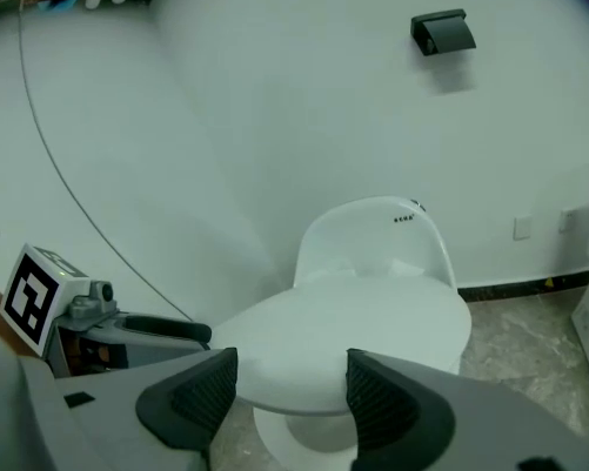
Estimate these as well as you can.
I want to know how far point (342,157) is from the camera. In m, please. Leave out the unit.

0.661

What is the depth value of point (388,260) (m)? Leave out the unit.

0.424

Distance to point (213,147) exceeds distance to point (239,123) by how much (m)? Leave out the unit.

0.132

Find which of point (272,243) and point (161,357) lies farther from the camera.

point (272,243)

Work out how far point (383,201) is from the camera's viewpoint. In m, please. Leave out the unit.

0.416

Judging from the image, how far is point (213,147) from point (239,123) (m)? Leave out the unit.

0.234

